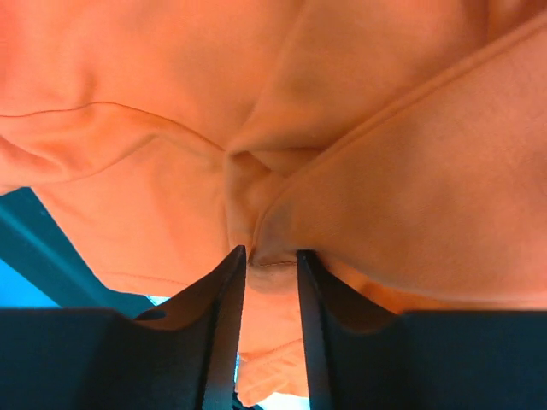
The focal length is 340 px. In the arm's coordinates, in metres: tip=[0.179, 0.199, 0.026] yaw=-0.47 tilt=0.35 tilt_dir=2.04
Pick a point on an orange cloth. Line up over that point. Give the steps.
Orange cloth: at (369, 134)
Going straight down, the gripper lands at: (270, 252)
Offset right in the picture ≈ 0.032 m
Offset up in the picture ≈ 0.069 m
Picture right, in the arm's axes = (cos(yaw), sin(yaw)) = (cos(-0.47), sin(-0.47)) = (0.892, -0.453)
Picture up, in the arm's axes = (-sin(yaw), cos(yaw)) = (0.453, 0.892)
Move = offset right · picture right + offset up · picture up = 0.032 · (0.892, -0.453) + 0.069 · (0.453, 0.892) = (0.060, 0.047) m
Goal = tip + move = (0.179, 0.199) + (0.060, 0.047) = (0.239, 0.246) m
Distance to move = √(0.060² + 0.047²) = 0.076 m
Lined up before moving (within 0.02 m)? 0.076 ≥ 0.02, so no
